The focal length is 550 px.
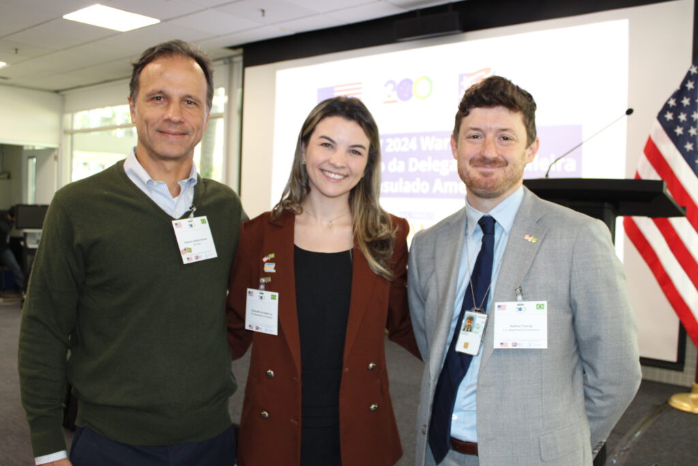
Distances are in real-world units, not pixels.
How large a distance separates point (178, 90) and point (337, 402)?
3.51 feet

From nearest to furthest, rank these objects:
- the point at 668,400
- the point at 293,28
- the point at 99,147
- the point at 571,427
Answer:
the point at 571,427, the point at 668,400, the point at 293,28, the point at 99,147

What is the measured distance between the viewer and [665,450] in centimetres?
364

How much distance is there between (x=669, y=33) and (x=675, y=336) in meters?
2.69

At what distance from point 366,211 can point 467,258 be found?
43 cm

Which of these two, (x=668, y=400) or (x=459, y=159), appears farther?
(x=668, y=400)

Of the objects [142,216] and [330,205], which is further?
[330,205]

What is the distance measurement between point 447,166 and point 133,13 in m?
4.46

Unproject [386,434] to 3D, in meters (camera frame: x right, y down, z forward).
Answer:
(0.12, 0.64, 1.75)

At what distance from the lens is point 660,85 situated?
4.88 metres

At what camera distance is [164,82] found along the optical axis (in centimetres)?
166

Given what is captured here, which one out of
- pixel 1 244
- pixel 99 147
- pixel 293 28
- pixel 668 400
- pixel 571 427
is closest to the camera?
pixel 571 427

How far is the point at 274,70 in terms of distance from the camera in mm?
8078

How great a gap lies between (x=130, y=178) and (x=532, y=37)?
4.94 meters

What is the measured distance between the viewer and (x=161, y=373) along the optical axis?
1543mm

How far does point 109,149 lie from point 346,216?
12.2 m

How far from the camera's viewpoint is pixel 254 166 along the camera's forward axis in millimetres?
8406

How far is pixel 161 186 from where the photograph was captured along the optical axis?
165cm

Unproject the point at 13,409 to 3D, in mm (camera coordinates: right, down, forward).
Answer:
(-2576, 1354, 4199)

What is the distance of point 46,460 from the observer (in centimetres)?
147

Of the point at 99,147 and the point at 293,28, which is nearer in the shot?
the point at 293,28

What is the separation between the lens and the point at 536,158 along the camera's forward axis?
552 centimetres

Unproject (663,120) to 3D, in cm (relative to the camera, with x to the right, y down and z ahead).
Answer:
(244, -87, 425)
